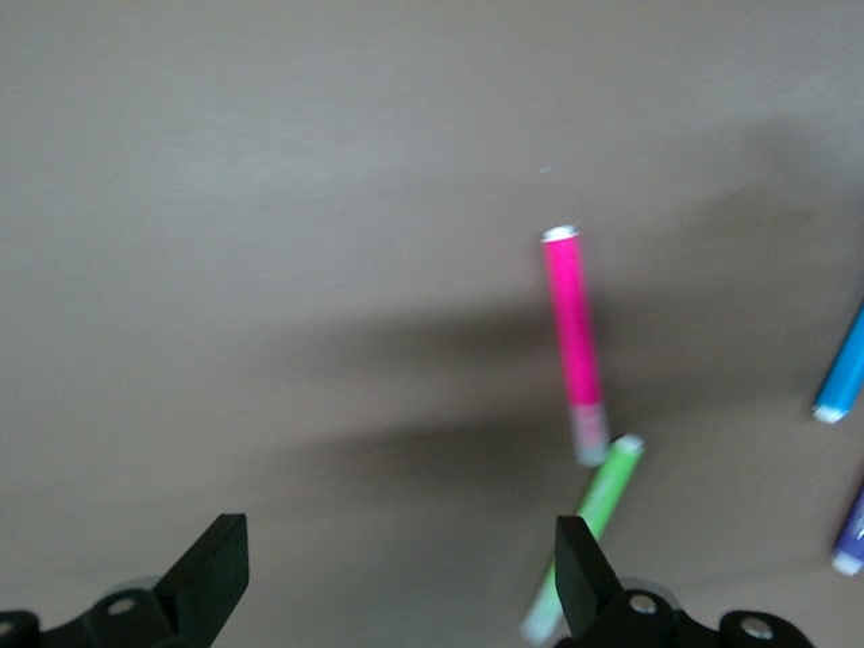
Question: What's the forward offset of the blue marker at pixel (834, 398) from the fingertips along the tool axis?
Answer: around 0.130 m

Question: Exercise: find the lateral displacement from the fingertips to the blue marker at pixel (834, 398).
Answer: right: 0.235 m

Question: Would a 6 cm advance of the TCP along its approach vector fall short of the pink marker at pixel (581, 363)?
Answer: yep

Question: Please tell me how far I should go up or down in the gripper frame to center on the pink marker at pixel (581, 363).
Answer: up: 0.034 m

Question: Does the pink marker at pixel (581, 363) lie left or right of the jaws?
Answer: right

